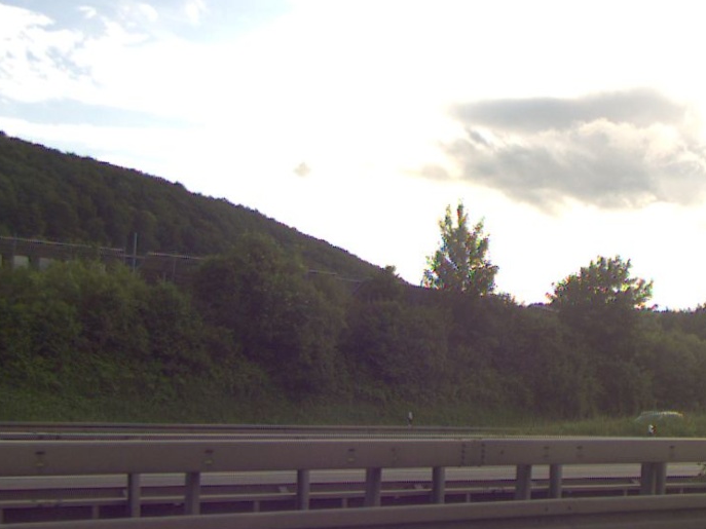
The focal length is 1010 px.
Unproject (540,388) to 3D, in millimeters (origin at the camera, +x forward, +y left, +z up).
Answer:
(53997, -10099, -6424)

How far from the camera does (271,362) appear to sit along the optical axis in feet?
149

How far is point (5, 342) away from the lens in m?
38.1

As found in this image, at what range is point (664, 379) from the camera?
60.8 m

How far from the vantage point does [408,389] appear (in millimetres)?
49170

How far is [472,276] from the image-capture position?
5345 cm

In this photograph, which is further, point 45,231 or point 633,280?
point 633,280

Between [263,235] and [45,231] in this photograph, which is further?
[263,235]

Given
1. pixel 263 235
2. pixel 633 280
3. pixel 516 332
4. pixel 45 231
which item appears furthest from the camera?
pixel 633 280

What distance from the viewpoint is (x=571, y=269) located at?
5977 cm

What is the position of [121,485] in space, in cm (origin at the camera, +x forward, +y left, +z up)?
(737, 170, -156)

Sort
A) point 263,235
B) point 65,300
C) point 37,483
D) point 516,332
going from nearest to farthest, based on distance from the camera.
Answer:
1. point 37,483
2. point 65,300
3. point 263,235
4. point 516,332

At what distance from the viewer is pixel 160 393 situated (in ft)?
135

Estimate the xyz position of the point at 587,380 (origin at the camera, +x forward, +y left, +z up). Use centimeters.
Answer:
(5481, -1288, -608)

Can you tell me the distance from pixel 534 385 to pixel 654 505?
155 feet

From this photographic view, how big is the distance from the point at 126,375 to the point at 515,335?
73.6 ft

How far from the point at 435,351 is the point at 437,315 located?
1.99 meters

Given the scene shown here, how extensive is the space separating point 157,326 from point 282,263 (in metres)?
8.01

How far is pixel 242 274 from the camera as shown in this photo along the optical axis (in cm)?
4698

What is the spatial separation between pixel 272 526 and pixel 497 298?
5108 cm

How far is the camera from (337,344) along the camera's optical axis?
4882cm

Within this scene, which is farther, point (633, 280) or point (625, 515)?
point (633, 280)

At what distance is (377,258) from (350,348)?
8512mm
